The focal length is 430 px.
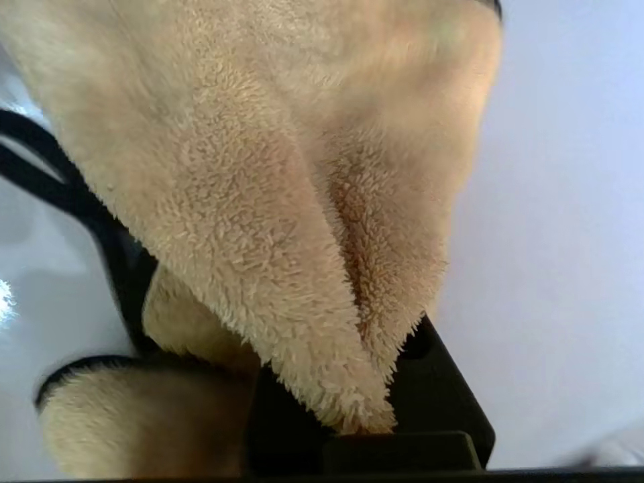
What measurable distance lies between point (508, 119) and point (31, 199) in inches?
7.15

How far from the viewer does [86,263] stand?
135mm

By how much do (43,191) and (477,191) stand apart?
16.4 centimetres

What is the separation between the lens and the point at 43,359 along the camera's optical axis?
0.480 feet

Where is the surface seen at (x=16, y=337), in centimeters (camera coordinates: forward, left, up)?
(14.3, 10.5, -3.3)

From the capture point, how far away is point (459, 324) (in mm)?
203

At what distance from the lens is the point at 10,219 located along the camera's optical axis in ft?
0.43

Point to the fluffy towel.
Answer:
(247, 202)

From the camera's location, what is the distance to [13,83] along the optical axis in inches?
4.71

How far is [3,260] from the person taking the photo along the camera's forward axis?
5.32 inches

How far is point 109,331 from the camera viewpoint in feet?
0.47

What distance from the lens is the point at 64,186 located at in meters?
0.12

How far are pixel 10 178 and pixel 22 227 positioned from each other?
0.02 m

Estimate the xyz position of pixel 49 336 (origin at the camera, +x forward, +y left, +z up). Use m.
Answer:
(0.144, 0.094, -0.033)
